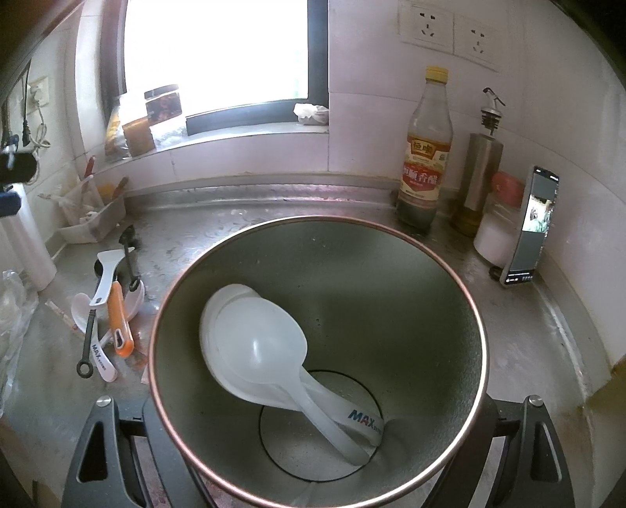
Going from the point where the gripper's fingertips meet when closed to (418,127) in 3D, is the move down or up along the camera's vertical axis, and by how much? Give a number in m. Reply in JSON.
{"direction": "up", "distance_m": 0.227}

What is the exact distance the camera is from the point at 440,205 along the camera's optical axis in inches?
14.37

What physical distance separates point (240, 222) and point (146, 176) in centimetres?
26.6

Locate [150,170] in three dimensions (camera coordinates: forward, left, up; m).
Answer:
(0.369, 0.338, 0.210)

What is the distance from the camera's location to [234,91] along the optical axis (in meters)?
0.390

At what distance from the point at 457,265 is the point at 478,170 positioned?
0.149m

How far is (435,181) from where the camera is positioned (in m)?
0.283

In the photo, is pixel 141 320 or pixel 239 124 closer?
pixel 141 320

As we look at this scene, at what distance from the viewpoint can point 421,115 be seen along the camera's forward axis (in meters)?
0.245

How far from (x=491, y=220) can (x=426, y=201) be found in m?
0.098

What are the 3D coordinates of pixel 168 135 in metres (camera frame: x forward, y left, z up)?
(0.356, 0.297, 0.276)

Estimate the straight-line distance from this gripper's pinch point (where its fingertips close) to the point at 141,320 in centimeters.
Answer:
21.2

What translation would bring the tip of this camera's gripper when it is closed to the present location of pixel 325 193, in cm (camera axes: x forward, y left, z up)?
(25.7, -1.3, 16.9)

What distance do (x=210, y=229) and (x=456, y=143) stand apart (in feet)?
1.342

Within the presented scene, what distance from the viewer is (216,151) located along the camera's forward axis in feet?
1.157

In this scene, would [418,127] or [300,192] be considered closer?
[418,127]

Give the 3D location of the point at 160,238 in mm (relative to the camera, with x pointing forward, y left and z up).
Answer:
(330, 256, 57)

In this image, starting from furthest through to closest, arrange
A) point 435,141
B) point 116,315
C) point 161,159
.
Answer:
point 161,159 > point 435,141 > point 116,315

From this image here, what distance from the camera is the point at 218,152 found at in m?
0.354

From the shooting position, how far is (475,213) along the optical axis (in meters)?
0.307

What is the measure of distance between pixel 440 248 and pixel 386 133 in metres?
0.192

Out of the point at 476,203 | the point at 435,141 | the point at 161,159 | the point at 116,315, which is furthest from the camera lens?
the point at 161,159

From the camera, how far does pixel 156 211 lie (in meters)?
0.405

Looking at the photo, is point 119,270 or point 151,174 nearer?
point 119,270

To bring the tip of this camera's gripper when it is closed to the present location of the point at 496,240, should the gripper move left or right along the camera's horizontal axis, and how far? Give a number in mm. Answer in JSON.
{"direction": "right", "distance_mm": 240}

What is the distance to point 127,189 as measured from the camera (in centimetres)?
39.2

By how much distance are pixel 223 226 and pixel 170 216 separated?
0.140m
